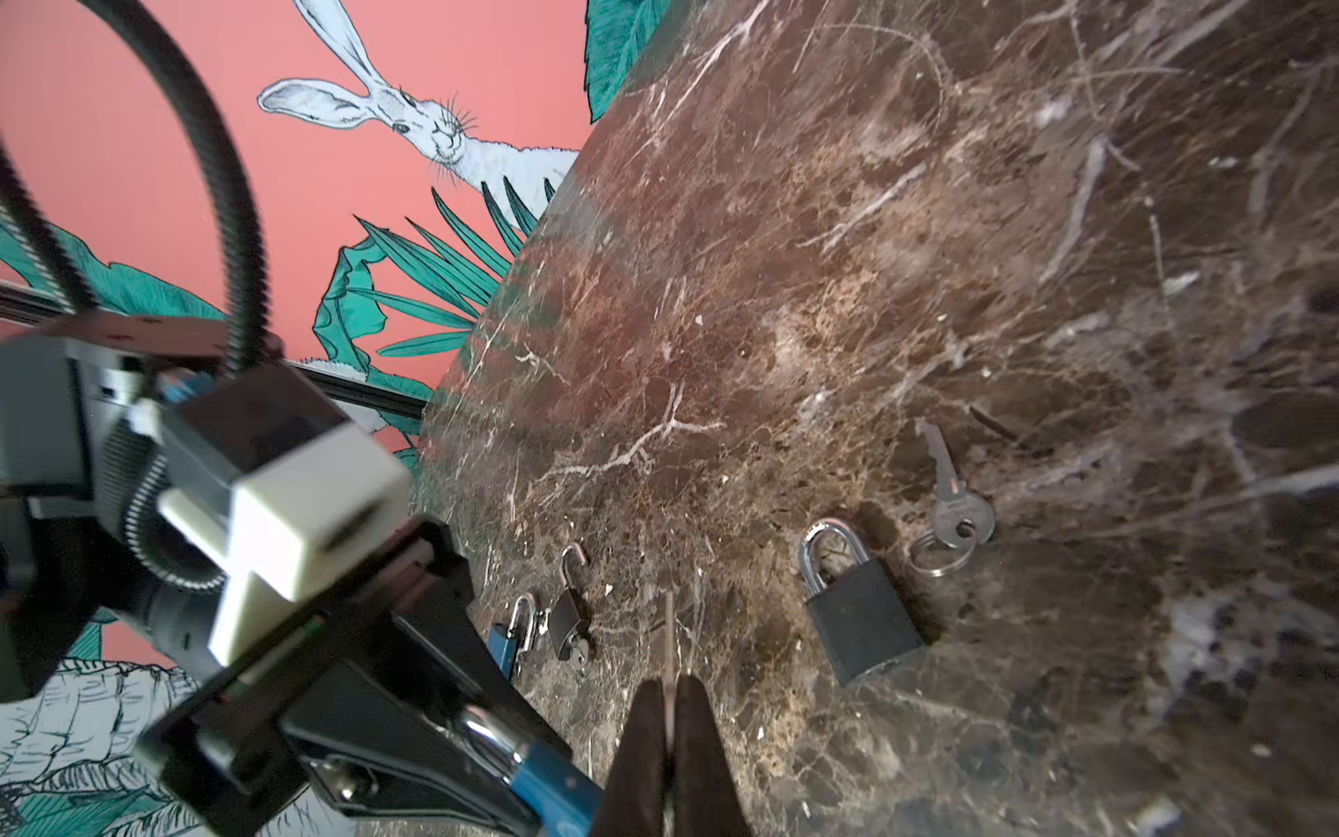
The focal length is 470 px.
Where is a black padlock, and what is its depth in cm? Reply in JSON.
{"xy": [858, 612], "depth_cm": 15.5}
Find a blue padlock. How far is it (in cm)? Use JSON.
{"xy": [504, 635], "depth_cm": 37.1}
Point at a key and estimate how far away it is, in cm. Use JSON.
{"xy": [959, 507], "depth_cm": 14.7}
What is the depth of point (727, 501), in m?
0.230
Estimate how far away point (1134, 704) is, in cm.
11.1
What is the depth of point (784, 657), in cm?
18.6
